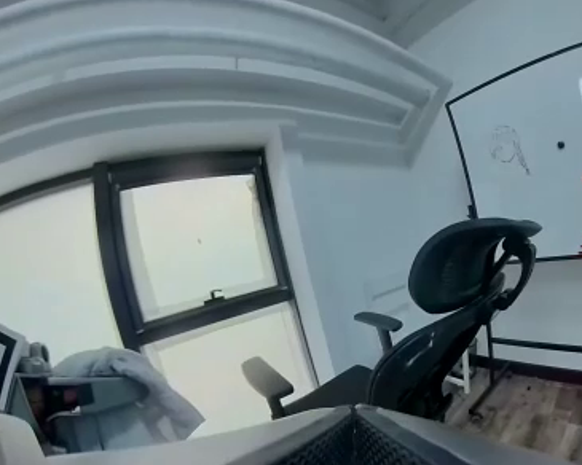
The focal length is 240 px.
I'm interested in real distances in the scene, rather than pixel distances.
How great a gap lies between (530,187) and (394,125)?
1.220 m

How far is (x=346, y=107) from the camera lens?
1579 mm

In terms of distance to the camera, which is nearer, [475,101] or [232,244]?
[475,101]

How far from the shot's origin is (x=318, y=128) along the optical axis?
1479 millimetres

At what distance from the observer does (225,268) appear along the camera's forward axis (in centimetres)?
139.8

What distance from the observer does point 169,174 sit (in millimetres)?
1345

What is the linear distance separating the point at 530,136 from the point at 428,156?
841mm

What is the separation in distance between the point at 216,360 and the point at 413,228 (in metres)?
1.552

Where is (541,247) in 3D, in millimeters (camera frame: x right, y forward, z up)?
(1079, 708, -8)

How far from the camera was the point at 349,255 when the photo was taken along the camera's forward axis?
135.1 centimetres

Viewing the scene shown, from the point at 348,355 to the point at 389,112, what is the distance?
1.744m

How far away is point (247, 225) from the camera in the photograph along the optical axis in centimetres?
150.3

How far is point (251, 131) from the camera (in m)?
1.349

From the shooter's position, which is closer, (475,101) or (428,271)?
(428,271)

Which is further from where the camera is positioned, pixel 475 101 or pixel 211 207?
pixel 211 207

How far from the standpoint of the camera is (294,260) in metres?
1.355

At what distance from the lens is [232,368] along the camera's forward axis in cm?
126.2

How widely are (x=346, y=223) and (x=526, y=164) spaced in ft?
3.224

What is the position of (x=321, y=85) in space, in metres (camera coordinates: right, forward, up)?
(0.140, 1.386, 0.881)

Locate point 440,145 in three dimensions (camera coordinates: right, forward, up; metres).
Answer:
(0.986, 1.458, 0.650)

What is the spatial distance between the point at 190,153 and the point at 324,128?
0.791 meters
